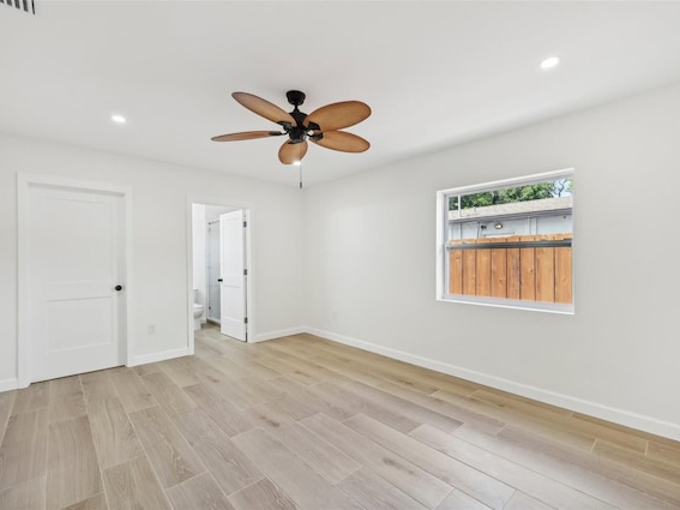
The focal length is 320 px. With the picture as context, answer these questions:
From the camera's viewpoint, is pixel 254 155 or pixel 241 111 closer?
pixel 241 111

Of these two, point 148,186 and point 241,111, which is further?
point 148,186

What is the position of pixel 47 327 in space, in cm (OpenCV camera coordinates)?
(-310, 76, 345)

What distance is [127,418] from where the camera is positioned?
102 inches

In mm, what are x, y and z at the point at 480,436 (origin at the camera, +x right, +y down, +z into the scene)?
(1008, 1299, 2245)

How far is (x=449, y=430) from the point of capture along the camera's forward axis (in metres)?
2.33

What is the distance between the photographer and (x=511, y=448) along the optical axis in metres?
2.09

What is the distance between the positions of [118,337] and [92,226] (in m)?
1.33

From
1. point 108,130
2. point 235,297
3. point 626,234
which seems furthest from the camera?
point 235,297

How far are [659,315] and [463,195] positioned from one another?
1934 mm

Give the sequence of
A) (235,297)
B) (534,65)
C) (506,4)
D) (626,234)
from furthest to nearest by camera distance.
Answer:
(235,297) → (626,234) → (534,65) → (506,4)

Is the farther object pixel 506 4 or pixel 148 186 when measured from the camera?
pixel 148 186

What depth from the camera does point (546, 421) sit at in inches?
95.2

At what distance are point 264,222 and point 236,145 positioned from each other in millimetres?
1702

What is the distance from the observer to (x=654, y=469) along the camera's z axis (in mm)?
1857

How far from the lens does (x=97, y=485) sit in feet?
6.01

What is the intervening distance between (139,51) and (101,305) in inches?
119

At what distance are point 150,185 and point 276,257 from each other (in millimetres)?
1981

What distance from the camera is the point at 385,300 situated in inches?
164

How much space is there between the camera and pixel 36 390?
3.16 m

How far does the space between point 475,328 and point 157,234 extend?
12.8ft

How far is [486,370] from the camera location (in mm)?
3146

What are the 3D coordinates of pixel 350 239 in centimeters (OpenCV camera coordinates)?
(16, -23, 467)
